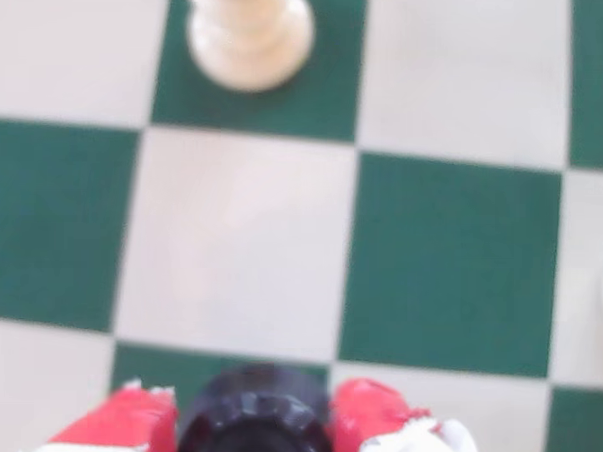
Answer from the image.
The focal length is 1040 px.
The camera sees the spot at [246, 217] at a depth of 17 centimetres.
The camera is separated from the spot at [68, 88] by 18 centimetres.
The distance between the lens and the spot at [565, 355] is 16 centimetres.
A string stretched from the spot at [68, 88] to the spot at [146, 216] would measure 3 centimetres.
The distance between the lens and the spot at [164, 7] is 18 centimetres.
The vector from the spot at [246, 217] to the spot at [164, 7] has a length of 4 centimetres.
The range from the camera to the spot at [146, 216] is 17 centimetres.
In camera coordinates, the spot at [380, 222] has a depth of 17 centimetres.
